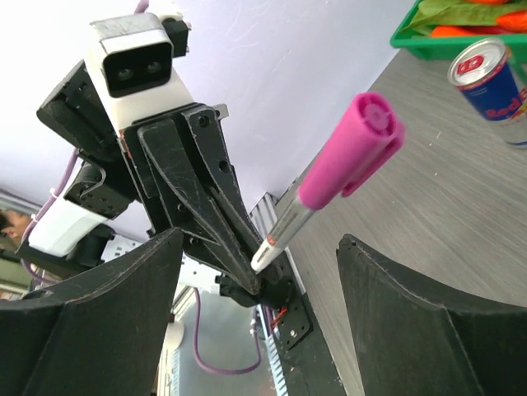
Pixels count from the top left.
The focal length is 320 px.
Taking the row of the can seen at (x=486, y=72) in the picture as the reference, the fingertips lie below it.
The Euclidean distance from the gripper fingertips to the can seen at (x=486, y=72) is 29.2 cm.
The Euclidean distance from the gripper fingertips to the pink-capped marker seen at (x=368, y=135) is 9.3 cm.
